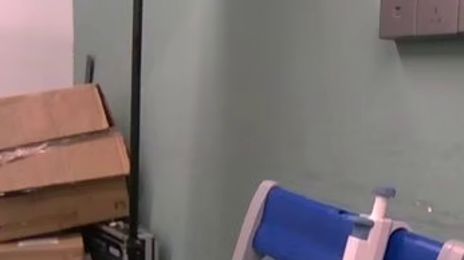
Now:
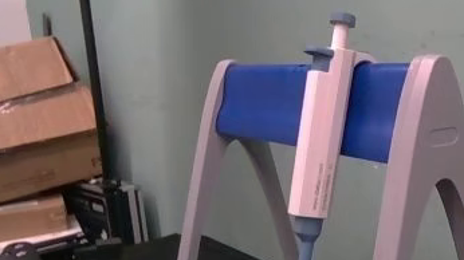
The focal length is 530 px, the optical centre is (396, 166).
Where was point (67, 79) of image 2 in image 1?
[103, 125]
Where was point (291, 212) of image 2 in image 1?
out of view
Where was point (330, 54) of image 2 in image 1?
[370, 224]
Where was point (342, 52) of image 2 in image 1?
[381, 223]
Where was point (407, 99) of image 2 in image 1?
out of view
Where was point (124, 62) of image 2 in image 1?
[159, 115]
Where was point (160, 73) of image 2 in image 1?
[192, 131]
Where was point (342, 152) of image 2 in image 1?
out of view
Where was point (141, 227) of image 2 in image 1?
out of view
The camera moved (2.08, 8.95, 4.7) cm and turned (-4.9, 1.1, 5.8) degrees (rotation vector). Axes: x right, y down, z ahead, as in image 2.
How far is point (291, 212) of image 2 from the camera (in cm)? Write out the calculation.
Same point in image 1: out of view, so can't triangulate
Estimated depth ≈ 36.7 cm
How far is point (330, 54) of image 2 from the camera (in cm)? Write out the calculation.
Same point in image 1: (370, 224)
Lens distortion: small
Without the rotation = (370, 224) rotated by (4.9, -1.1, -5.8) degrees = (364, 181)
Parallax in y = 181 − 54 = 127 px
Pixels from centre = 181 − 166 = 15 px
Depth = (focal length × move down − pixels from centre × move ahead) ÷ parallax = (530 × 8.95 − 15 × 4.7) ÷ 127 = (4743.5 − 70.5) ÷ 127 = 4673 ÷ 127 = 36.8 cm
